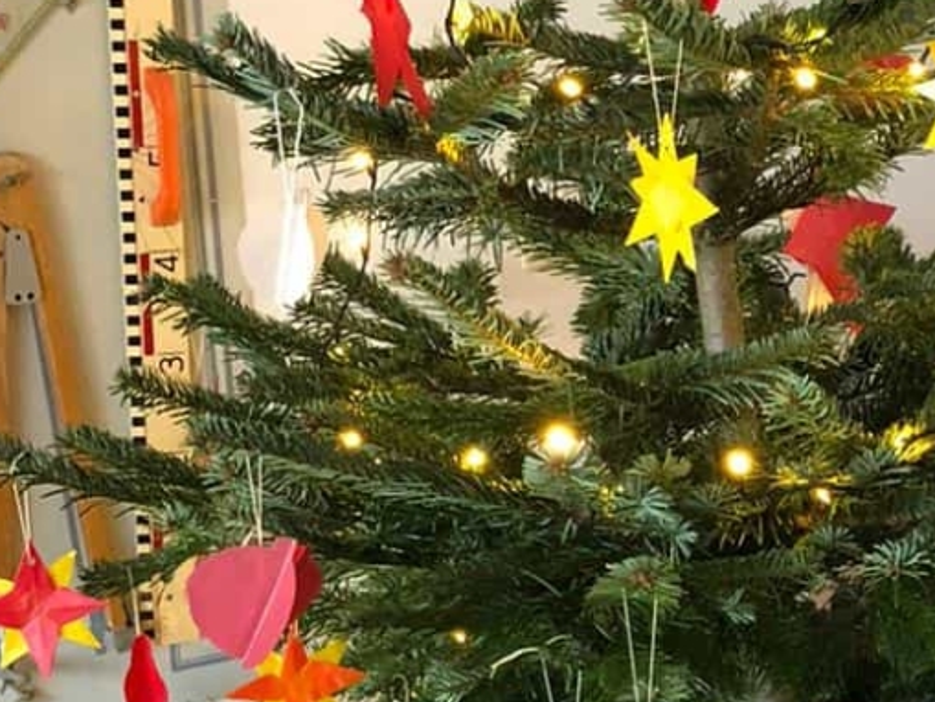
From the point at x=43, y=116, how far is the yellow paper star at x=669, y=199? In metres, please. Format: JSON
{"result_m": 1.38}
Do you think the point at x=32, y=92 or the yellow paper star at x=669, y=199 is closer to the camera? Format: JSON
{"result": "yellow paper star at x=669, y=199"}
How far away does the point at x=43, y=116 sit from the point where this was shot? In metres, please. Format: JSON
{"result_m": 3.19}
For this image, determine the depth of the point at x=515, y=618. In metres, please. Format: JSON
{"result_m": 2.00}
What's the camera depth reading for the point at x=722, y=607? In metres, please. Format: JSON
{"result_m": 2.00}
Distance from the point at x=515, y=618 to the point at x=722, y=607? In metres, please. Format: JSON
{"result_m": 0.13}
